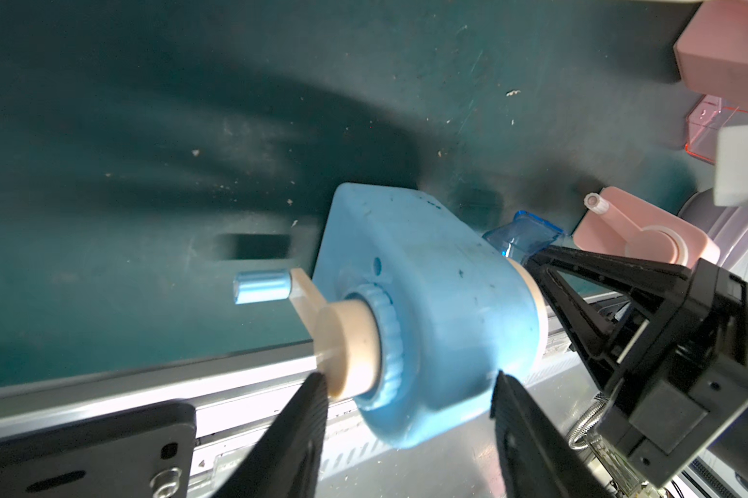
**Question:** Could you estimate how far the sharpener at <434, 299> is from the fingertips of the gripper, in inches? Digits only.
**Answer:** 1.2

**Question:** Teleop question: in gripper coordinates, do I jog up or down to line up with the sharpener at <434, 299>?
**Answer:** up

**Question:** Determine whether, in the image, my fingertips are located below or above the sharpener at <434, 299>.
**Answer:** below

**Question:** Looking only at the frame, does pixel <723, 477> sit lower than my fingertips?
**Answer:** yes

